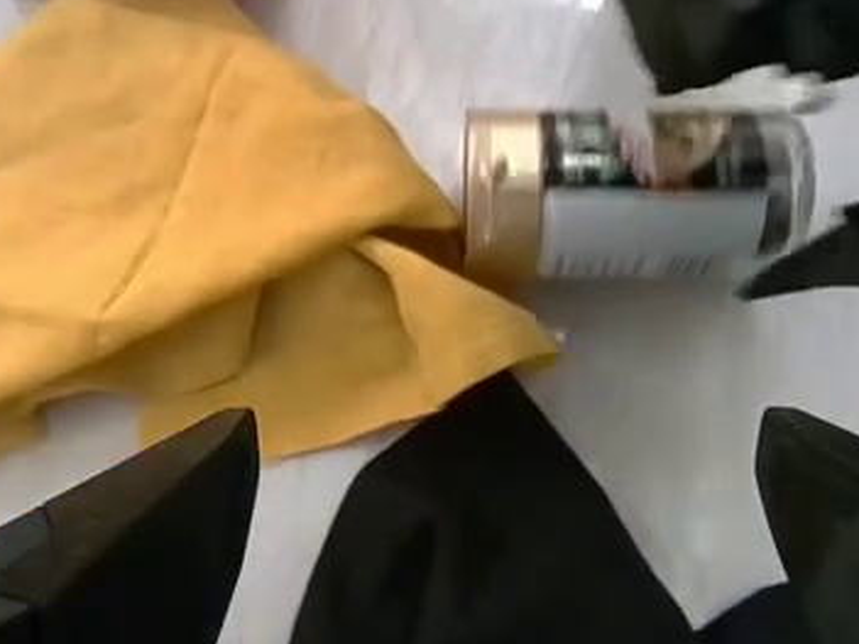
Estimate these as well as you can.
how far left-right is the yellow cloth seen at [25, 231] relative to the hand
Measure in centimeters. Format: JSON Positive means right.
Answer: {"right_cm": -15.0}
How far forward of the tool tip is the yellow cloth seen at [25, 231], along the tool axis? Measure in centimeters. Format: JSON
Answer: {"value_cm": 15.9}
